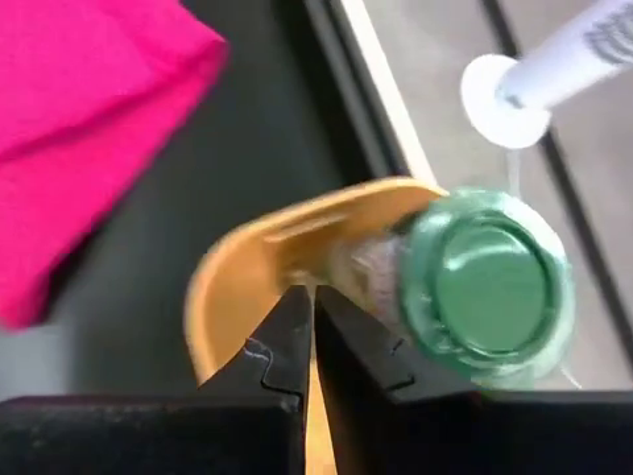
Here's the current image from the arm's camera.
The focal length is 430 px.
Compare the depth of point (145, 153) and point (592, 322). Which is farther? point (592, 322)
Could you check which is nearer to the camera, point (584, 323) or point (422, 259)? point (422, 259)
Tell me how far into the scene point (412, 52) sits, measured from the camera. 1.27 m
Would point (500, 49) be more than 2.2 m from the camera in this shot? no
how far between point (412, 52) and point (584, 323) 0.94 m
